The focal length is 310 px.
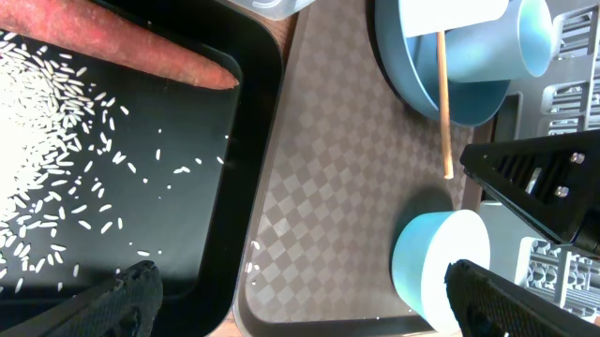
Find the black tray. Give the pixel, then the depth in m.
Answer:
(187, 122), 0.191 m

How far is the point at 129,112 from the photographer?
0.568ft

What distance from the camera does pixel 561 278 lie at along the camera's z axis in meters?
0.322

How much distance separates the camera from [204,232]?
20.0cm

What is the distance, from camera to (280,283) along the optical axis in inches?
9.28

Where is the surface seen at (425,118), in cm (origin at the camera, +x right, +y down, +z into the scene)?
(13.2, -5.5, 32.8)

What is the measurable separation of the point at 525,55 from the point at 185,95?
31.2 cm

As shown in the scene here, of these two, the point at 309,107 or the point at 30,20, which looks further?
the point at 309,107

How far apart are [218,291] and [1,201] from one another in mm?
117

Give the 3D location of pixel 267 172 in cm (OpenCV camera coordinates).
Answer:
(-2.6, 0.2, 22.4)

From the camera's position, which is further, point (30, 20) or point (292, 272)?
point (292, 272)

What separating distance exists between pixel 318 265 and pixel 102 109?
0.190 m

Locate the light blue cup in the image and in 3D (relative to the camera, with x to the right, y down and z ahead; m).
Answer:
(534, 37), at (0.225, -0.128, 0.292)

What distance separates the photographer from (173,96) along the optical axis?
0.186 meters

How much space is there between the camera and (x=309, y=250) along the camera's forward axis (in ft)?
0.818

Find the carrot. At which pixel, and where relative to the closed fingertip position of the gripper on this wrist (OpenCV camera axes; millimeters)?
(123,51), offset (-91, -94, 59)

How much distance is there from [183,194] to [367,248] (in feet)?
0.579

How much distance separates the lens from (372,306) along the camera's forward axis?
0.295 metres

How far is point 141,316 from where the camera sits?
8.5 centimetres

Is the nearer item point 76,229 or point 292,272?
point 76,229
